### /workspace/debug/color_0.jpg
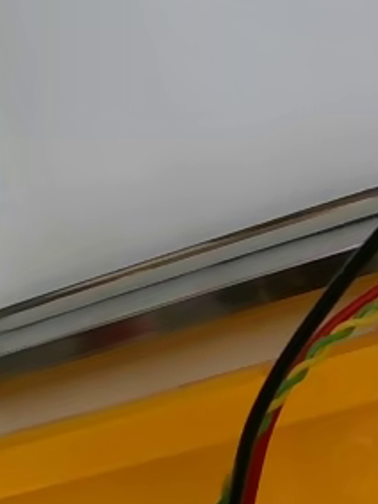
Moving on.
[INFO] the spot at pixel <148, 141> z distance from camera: 10.0 inches.
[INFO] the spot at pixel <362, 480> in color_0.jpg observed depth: 10.6 inches.
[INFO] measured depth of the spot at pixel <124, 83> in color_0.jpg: 9.9 inches.
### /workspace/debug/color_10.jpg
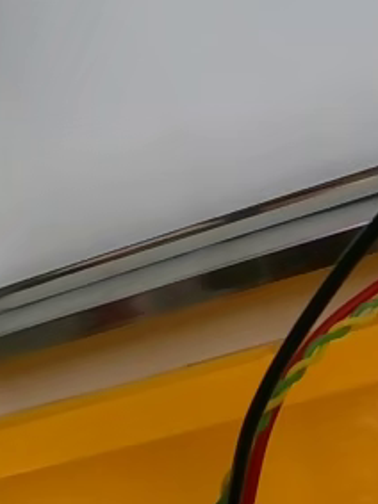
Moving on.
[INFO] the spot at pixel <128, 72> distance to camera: 9.8 inches.
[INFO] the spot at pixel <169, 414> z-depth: 8.0 inches.
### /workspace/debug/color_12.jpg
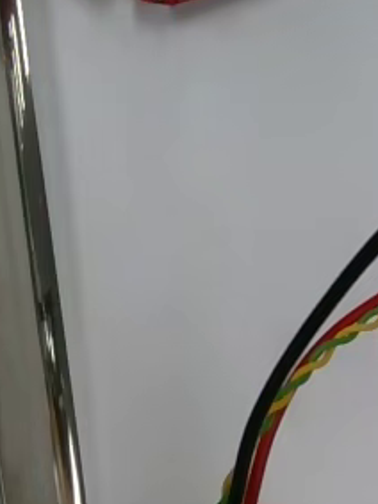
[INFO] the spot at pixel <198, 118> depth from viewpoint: 8.5 inches.
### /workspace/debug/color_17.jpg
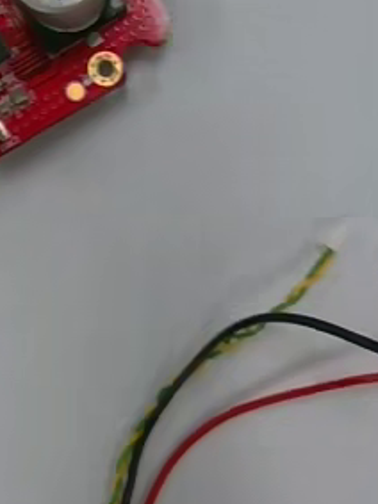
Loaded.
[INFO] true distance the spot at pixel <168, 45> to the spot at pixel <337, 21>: 1.3 inches.
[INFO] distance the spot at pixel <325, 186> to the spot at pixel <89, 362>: 2.4 inches.
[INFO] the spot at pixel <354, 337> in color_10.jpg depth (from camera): 7.6 inches.
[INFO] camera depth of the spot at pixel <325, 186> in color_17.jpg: 5.5 inches.
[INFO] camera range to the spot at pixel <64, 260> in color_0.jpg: 10.4 inches.
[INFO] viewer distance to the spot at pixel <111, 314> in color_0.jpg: 9.5 inches.
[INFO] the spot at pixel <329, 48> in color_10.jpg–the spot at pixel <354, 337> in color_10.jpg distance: 4.0 inches.
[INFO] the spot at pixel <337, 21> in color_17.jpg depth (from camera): 5.3 inches.
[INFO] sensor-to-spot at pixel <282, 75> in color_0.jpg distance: 9.6 inches.
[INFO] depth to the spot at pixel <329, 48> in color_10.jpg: 9.4 inches.
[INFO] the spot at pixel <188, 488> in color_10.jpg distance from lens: 11.0 inches.
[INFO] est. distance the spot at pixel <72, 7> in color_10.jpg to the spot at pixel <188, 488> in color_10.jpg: 7.3 inches.
